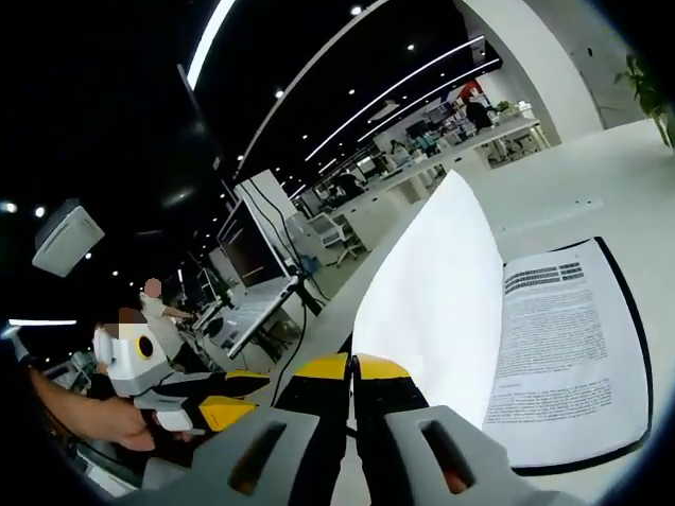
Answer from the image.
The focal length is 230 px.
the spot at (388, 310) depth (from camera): 137 mm
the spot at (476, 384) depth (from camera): 144 mm
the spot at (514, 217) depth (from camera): 391 mm
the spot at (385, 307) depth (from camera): 137 mm
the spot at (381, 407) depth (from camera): 63 mm
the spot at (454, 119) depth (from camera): 3744 mm
